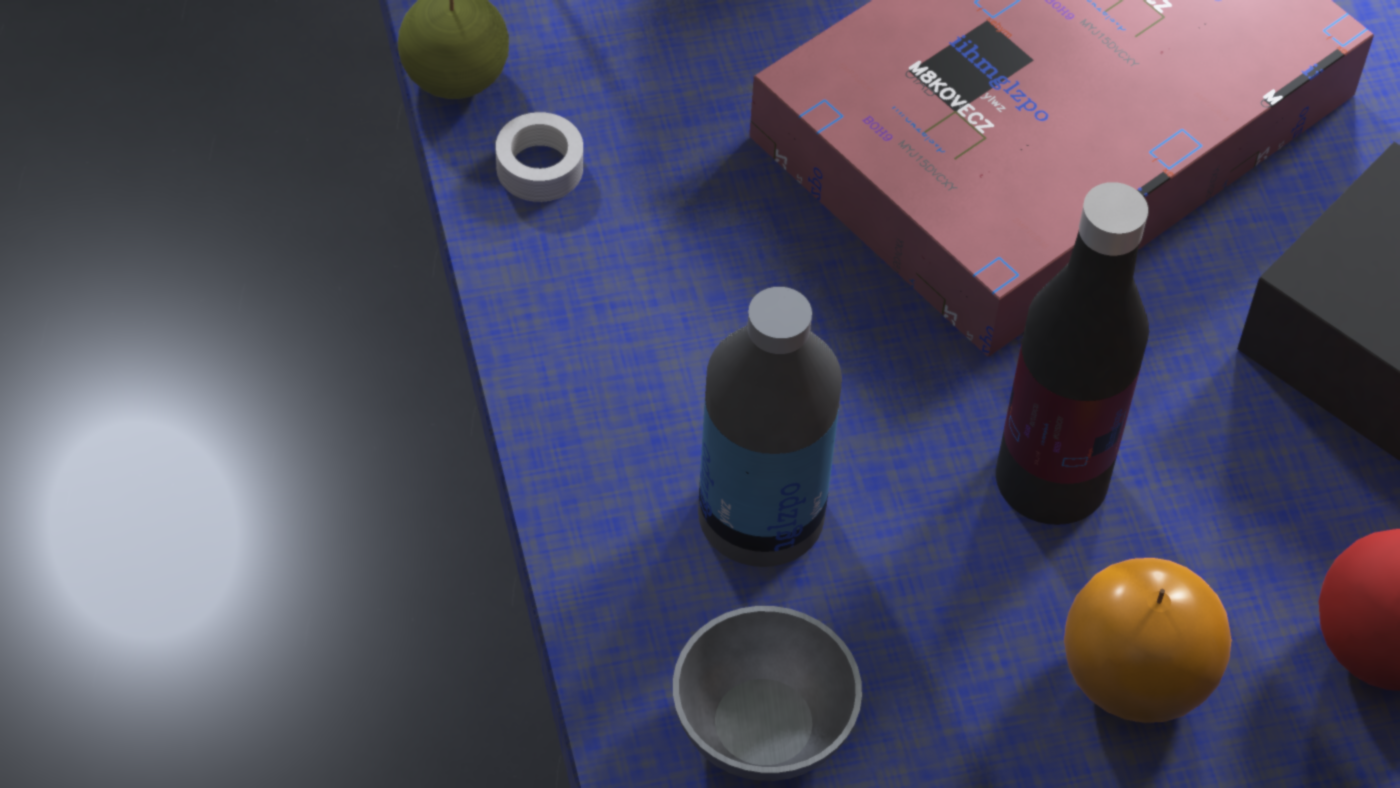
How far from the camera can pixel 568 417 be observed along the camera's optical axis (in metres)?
1.627

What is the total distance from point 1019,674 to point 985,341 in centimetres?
19.8

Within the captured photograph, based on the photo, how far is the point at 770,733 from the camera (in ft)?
4.988

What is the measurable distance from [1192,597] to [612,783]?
0.298 m

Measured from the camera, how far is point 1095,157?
1.669 meters

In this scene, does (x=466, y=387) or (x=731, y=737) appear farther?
(x=466, y=387)

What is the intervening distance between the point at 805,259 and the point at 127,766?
0.896 m

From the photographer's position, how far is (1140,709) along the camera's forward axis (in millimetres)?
1495

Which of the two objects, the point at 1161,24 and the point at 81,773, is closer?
the point at 1161,24

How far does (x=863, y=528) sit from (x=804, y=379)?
0.151m

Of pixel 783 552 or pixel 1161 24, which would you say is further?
pixel 1161 24

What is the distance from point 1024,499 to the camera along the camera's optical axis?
159.0 centimetres

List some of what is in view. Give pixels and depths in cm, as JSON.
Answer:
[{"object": "bottle", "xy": [1078, 368], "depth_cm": 148.4}]

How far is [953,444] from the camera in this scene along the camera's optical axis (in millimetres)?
1626

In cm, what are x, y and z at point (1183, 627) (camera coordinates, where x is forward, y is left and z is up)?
(148.2, -23.4, -11.3)

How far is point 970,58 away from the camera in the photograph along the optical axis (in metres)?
1.706

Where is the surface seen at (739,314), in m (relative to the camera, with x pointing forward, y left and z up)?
(1.669, -0.021, 0.043)

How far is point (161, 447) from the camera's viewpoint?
251.0cm
